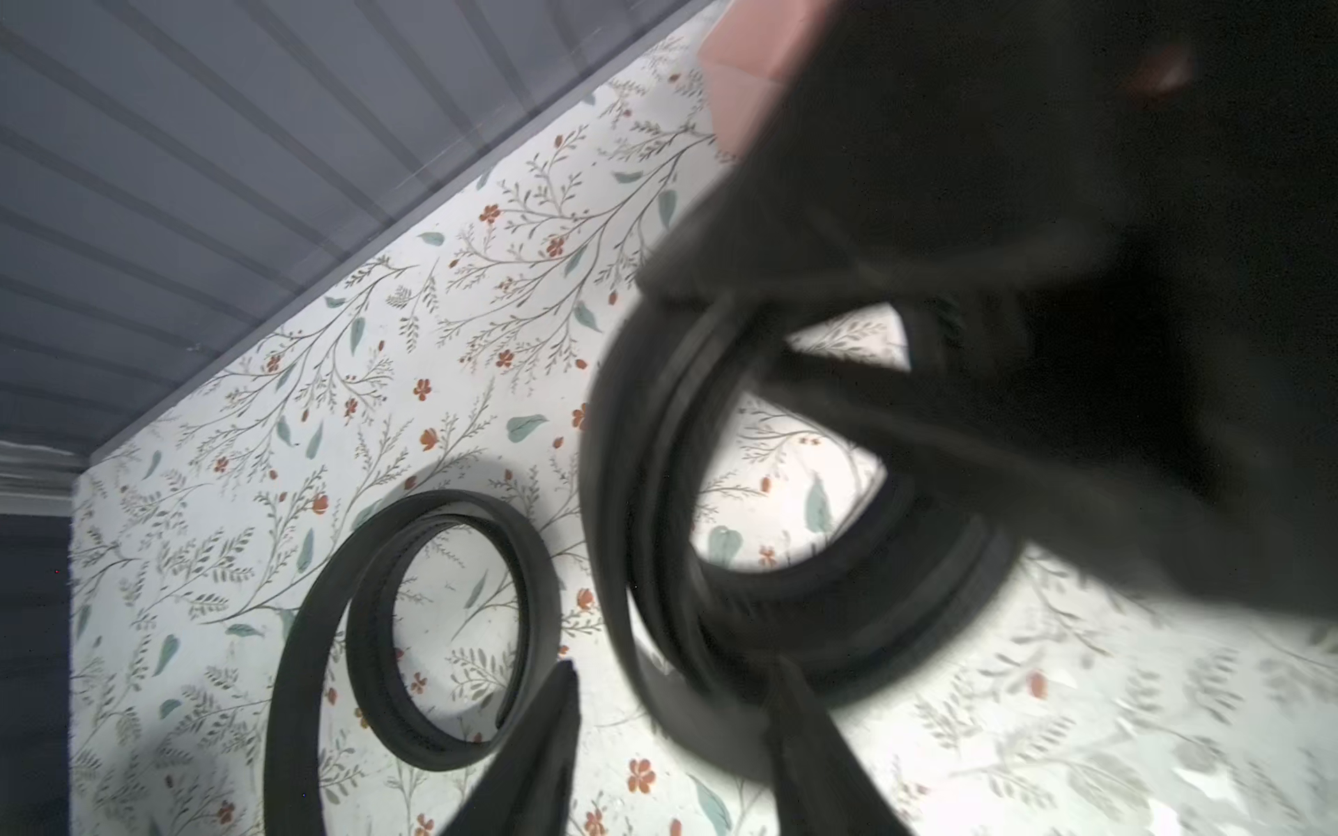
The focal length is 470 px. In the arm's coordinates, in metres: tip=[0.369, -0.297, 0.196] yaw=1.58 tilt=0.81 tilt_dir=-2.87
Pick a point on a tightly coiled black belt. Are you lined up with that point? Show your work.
Tightly coiled black belt: pixel (359, 579)
Going straight down, the gripper lands at: (754, 613)
Gap right in the image ~ -0.251 m
Gap up in the image ~ 0.016 m
Image right, in the arm's axes = (cos(yaw), sin(yaw)) = (cos(1.58), sin(1.58)) = (-0.009, 1.000)
Image up, in the arm's axes = (-sin(yaw), cos(yaw)) = (-1.000, -0.009)
Move = gap right * image right + gap up * image up = -0.251 * (-0.009, 1.000) + 0.016 * (-1.000, -0.009) = (-0.014, -0.251) m
Target = tip + move = (0.369, -0.297) + (-0.014, -0.251) = (0.355, -0.548) m
Length of the move = sqrt((-0.014)**2 + (-0.251)**2) = 0.251 m
Lined up (within 0.02 m)? 0.251 >= 0.02, so no
